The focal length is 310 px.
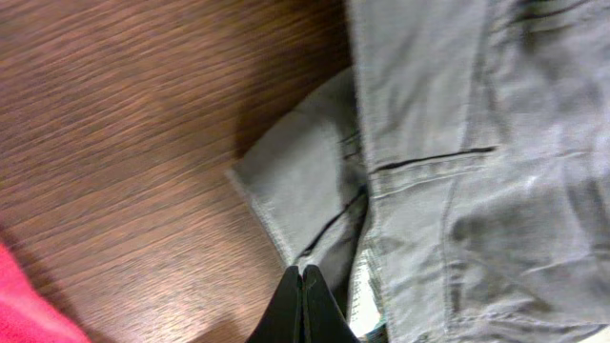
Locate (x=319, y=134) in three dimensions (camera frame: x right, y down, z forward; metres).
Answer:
(0.005, -0.014, 0.119)

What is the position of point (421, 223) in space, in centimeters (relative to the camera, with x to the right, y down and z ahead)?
(5.3, 2.3, 14.2)

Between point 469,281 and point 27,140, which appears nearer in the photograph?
point 27,140

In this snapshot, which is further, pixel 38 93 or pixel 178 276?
pixel 178 276

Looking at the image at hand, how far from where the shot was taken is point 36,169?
0.123m

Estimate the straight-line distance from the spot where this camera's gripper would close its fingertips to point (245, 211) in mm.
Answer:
61

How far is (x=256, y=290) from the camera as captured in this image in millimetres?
162

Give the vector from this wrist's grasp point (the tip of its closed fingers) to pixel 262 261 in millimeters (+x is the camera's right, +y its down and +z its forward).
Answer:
(-21, 12, 62)

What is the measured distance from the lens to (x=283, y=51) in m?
0.129

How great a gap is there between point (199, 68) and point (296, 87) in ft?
0.133

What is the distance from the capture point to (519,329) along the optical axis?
0.569 ft

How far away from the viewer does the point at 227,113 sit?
13.2 centimetres

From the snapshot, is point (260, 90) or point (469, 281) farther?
point (469, 281)

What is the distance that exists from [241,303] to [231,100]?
10.5 centimetres

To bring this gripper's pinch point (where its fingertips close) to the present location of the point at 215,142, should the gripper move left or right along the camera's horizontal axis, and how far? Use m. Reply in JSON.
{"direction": "left", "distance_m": 0.038}

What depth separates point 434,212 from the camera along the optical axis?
14.2cm

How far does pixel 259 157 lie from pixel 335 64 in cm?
5.5

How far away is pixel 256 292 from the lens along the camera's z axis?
0.163 m

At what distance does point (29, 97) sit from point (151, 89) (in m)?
0.043

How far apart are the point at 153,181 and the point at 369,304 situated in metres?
0.115

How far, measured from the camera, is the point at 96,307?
0.481 feet

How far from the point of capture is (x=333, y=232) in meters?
0.135

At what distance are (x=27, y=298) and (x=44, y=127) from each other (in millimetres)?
74

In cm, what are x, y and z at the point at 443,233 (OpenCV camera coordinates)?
(6.6, 3.0, 14.9)

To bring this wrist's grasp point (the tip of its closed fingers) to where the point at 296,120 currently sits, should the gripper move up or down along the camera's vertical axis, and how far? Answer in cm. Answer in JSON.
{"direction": "up", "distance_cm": 5.4}
